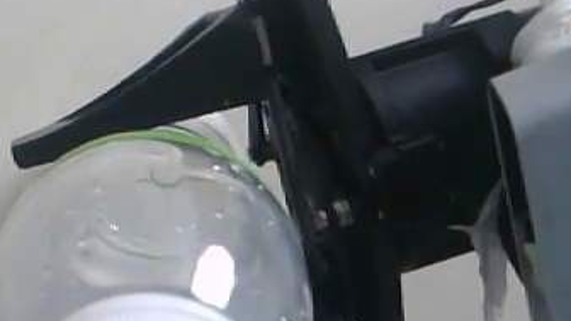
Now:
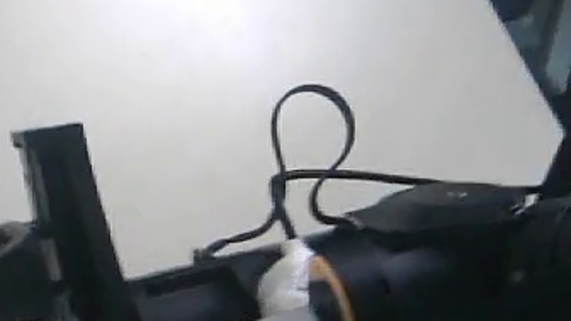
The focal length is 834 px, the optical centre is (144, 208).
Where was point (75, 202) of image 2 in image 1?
out of view
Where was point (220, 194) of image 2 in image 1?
out of view
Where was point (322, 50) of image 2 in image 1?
out of view
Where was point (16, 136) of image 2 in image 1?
out of view
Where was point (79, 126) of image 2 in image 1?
out of view
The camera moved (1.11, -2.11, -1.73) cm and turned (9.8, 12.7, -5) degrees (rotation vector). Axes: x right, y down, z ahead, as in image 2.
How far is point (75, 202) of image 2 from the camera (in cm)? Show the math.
In image 1: out of view, so can't triangulate
Depth by eye ≈ 25.4 cm
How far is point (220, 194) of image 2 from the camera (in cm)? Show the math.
In image 1: out of view, so can't triangulate
Depth by eye ≈ 48.6 cm
